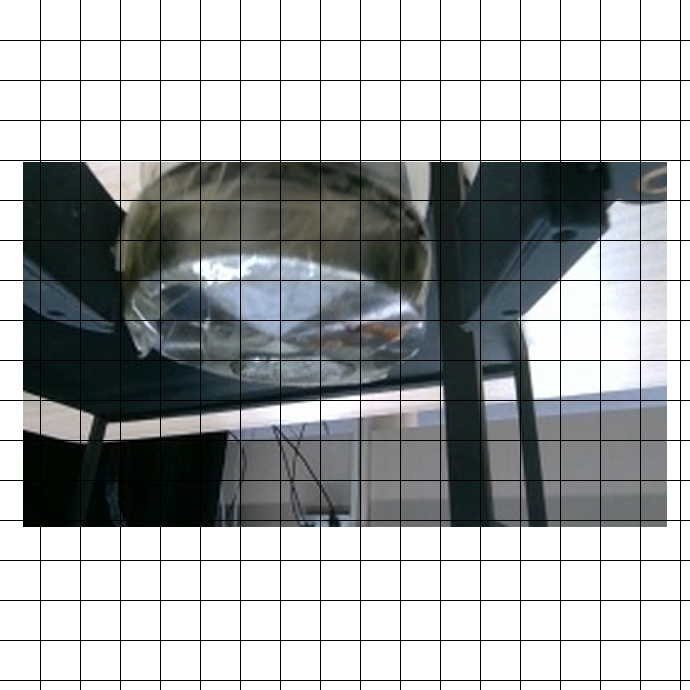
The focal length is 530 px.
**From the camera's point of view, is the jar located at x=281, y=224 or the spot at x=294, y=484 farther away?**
It's the spot at x=294, y=484.

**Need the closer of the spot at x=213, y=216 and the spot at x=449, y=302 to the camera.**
The spot at x=213, y=216, it seems.

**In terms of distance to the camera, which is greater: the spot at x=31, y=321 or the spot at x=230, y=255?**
The spot at x=31, y=321 is more distant.

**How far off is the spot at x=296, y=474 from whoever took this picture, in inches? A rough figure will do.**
Maybe 65 inches.

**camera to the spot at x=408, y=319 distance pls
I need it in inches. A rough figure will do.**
Somewhere near 3 inches.

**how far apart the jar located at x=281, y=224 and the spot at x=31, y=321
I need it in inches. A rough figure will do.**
Approximately 11 inches.

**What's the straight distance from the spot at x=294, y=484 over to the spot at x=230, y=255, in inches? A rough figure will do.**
Roughly 65 inches in a straight line.

